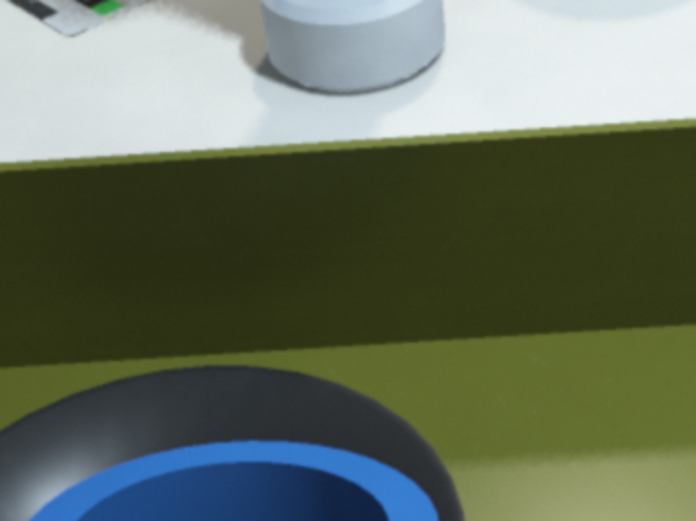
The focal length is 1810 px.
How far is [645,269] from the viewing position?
531 mm

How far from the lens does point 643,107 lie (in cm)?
64.7

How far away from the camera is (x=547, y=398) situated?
1.722 feet

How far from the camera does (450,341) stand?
0.551 meters

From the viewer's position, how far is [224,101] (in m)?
0.681

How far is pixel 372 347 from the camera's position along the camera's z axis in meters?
0.553

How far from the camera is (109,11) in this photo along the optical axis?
745mm

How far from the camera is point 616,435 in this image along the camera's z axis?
50.9 centimetres

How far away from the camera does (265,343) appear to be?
55.5cm
